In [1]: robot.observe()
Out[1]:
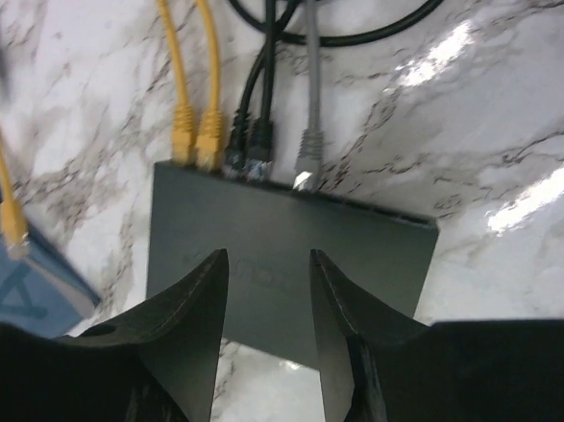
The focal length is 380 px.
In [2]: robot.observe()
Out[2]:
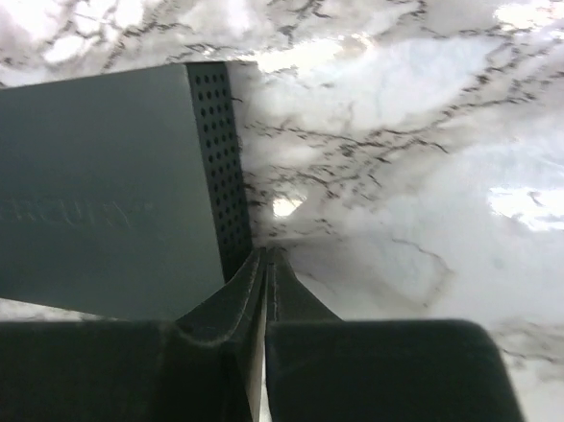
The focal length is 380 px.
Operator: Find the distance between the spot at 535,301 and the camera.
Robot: About 12.3cm.
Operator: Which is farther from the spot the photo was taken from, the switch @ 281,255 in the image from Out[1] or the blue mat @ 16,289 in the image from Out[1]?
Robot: That would be the blue mat.
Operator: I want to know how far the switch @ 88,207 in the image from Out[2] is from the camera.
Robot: 14.6cm from the camera.
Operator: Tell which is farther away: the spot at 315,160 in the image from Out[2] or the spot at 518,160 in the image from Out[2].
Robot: The spot at 315,160 in the image from Out[2], I'd say.
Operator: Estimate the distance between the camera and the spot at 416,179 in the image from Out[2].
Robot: Looks like 12.3cm.
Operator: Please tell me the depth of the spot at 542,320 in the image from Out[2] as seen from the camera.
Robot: Depth: 12.4cm.
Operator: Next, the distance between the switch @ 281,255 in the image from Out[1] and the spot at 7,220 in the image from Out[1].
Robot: About 19.5cm apart.
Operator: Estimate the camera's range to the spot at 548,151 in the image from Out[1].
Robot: Around 17.8cm.
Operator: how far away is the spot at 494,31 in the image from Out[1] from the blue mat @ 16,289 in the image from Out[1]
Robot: roughly 36.9cm
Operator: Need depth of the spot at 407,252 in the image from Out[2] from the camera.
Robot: It's roughly 13.3cm from the lens.
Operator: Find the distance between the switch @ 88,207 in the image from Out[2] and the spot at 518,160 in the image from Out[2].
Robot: I get 15.0cm.
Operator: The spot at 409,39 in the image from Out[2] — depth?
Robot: The depth is 11.0cm.
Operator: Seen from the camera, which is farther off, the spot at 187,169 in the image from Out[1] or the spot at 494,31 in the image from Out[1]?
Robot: The spot at 187,169 in the image from Out[1] is more distant.
